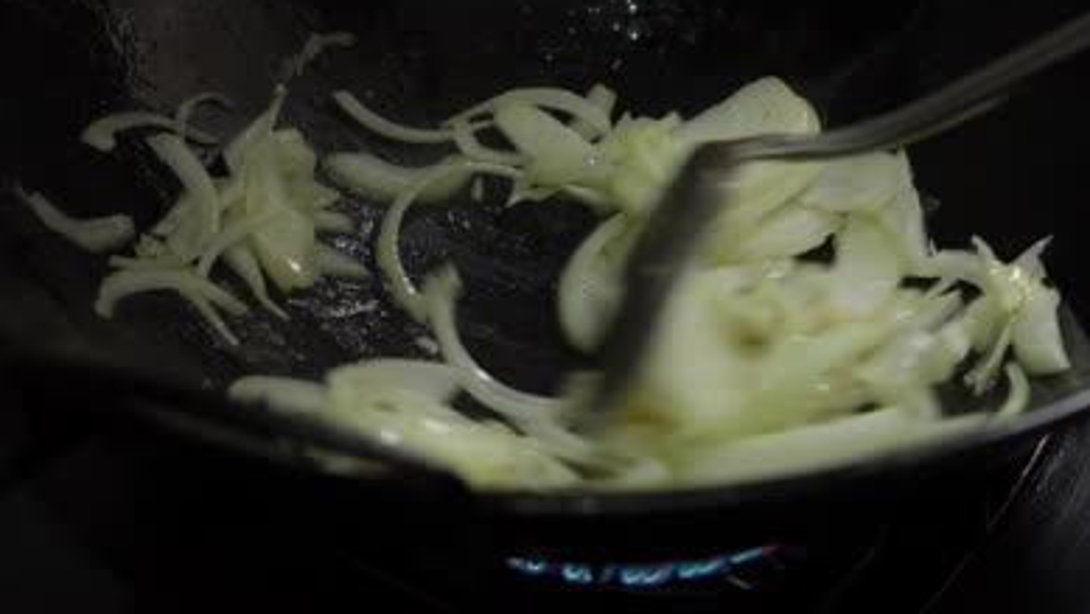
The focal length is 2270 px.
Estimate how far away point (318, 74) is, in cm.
79.5
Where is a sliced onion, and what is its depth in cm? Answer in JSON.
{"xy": [472, 368], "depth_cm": 70.5}
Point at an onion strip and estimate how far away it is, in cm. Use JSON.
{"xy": [133, 121], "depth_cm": 74.5}
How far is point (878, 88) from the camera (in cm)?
79.2
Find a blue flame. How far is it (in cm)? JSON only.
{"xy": [640, 570], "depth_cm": 62.5}
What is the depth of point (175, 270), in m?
0.724
